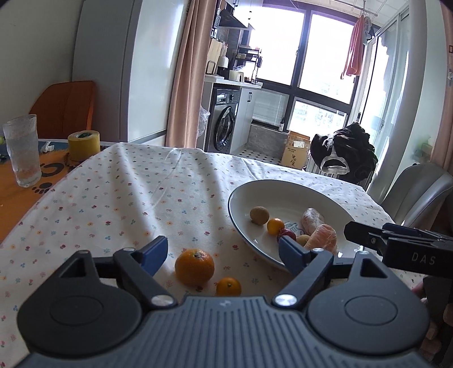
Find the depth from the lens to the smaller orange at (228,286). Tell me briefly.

It's 7.2 inches away.

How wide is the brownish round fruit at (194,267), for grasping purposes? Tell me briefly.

My estimate is 1.5 inches.

